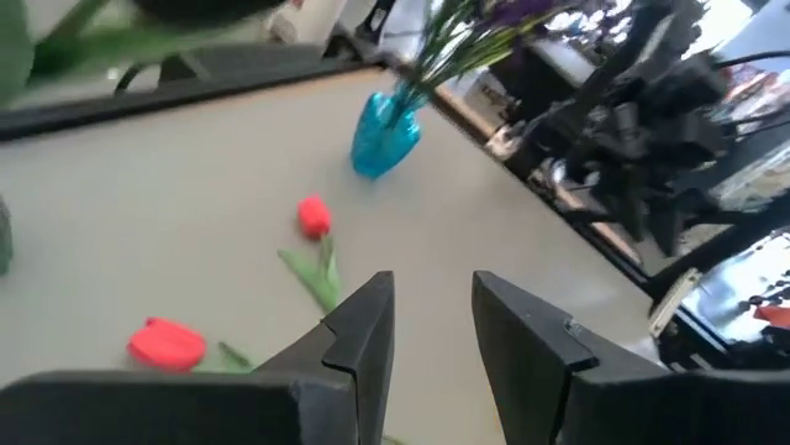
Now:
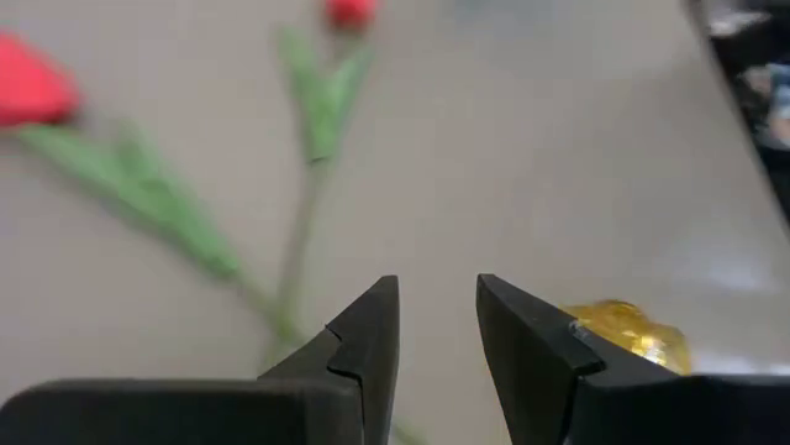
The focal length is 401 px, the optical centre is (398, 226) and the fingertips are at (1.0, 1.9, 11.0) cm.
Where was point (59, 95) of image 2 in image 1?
[197, 352]
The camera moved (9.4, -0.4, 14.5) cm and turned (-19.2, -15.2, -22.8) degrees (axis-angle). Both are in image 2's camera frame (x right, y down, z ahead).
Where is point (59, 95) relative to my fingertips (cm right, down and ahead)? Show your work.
In image 1: (197, 352)
Lens distortion: small
Corrected for the turn = (197, 352) rotated by (19.2, 15.2, 22.8) degrees = (314, 154)
Disparity in x = 314 - 59 = 255 px
Pixels from centre = 314 - 398 = -84 px
Depth = (focal length * move right - pixels from centre * move ahead) / disparity = (401 * 9.4 - (-84) * 14.5) / 255 = (3769.4 - (-1218)) / 255 = 4987.4 / 255 = 19.6 cm
Right of the camera ≈ -16.8 cm
Down from the camera ≈ -6.5 cm
From the fingertips = (right, down, depth) - fingertips = (-16.8, -6.5, 19.6) - (1.0, 1.9, 11.0) = (-17.8, -8.4, 8.6) cm
Between the fingers? no
